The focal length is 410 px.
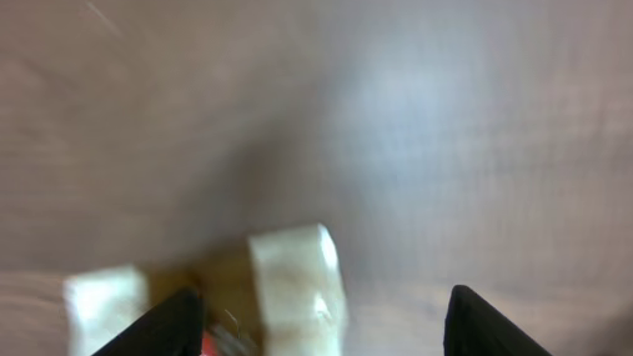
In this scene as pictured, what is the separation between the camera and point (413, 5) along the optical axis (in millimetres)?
214

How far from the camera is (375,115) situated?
0.22 metres

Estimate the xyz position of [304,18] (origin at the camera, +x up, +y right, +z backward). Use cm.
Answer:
(8.6, -0.7, -21.6)

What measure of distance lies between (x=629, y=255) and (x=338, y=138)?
17.6 centimetres

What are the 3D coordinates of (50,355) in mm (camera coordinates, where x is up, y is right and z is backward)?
(-104, -157, -241)

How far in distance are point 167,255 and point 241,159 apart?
70mm

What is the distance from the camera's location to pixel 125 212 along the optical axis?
230 millimetres

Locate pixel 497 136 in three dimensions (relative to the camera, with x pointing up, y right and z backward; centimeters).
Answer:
(2.3, 9.9, -22.0)

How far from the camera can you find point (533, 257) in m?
0.23

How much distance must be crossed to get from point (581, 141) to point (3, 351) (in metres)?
0.35

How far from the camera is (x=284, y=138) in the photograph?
0.733ft

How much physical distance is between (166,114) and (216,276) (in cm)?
9.5

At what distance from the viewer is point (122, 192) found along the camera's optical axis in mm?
229

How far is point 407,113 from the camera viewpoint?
0.722ft

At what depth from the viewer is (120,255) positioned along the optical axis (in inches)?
9.17

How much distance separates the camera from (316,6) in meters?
0.21

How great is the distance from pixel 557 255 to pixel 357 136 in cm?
13.1

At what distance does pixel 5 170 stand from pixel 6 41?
0.07m
